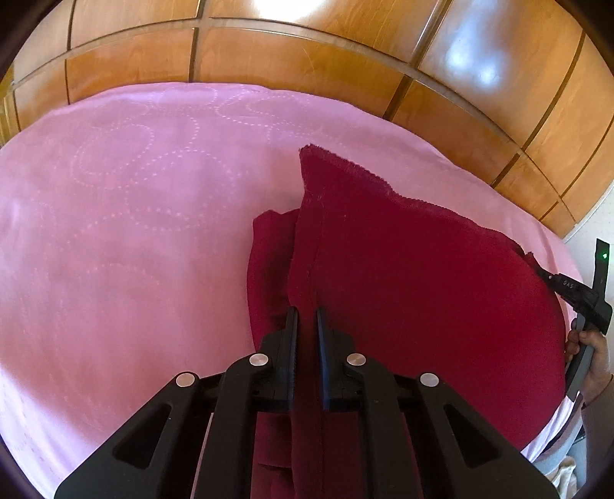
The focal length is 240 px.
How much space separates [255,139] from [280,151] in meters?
0.032

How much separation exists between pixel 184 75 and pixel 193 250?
1.346 ft

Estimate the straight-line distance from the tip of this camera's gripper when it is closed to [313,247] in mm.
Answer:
41

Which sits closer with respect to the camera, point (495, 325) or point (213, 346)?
point (213, 346)

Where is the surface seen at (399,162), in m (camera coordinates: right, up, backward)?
(0.127, 0.128, -0.294)

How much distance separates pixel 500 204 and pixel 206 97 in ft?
1.946

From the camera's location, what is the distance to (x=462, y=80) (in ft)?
0.962

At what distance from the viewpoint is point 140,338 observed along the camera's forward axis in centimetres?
9.7

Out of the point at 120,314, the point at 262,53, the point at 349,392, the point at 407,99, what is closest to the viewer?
the point at 349,392

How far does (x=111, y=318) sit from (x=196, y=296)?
0.185ft

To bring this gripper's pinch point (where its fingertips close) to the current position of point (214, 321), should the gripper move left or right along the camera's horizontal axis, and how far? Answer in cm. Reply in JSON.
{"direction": "left", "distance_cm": 5.0}

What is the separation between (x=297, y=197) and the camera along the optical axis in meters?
0.191

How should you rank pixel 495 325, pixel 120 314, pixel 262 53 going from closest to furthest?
pixel 120 314 < pixel 495 325 < pixel 262 53

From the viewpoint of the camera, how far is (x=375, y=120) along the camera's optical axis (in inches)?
14.26

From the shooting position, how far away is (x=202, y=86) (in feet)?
0.956

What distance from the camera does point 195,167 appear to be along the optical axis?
0.178 metres

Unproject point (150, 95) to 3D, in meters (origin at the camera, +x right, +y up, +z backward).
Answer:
(-0.253, 0.255, -0.250)

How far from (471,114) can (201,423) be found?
602 millimetres

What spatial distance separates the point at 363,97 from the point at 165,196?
1.289ft

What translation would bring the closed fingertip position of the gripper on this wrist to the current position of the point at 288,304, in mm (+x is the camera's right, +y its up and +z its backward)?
(-10, 8, 8)

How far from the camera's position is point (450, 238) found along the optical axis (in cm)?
18.2

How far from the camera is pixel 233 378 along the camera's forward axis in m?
0.063

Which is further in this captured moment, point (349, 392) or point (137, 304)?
point (137, 304)

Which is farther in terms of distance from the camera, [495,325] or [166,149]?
[166,149]

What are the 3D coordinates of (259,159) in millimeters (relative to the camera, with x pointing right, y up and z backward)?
(-45, 88, -205)

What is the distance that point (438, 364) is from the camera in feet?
0.410

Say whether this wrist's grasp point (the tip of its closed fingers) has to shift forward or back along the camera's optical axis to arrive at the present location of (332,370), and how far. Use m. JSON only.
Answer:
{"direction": "back", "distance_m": 0.057}
